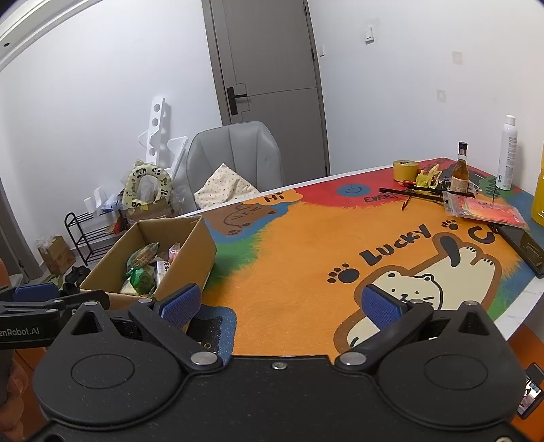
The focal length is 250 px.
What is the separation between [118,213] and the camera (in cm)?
194.1

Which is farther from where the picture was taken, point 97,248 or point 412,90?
point 97,248

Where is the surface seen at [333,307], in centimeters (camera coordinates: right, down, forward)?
(7.7, 11.8, 34.5)

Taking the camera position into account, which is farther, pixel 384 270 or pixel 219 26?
pixel 219 26

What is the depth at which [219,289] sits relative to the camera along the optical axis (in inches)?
16.17

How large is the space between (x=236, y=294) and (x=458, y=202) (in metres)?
0.53

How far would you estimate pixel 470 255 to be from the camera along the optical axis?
370 mm

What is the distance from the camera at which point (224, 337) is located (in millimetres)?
323

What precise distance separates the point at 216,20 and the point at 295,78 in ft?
2.79

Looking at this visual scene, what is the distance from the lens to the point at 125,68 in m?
1.48

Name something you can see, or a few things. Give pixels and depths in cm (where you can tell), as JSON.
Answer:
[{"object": "flat red packet", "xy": [489, 212], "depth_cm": 43.6}, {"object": "dark phone", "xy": [522, 248]}]

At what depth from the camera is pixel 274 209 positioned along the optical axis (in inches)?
25.29

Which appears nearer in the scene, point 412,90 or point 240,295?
point 240,295

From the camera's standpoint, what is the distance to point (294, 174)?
89.43 inches

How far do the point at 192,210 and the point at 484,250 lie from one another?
208.5 centimetres

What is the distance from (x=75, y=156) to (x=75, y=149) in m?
0.06

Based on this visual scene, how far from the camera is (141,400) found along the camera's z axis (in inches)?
1.48

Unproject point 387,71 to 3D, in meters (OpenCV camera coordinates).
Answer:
(0.581, -0.820, 1.095)
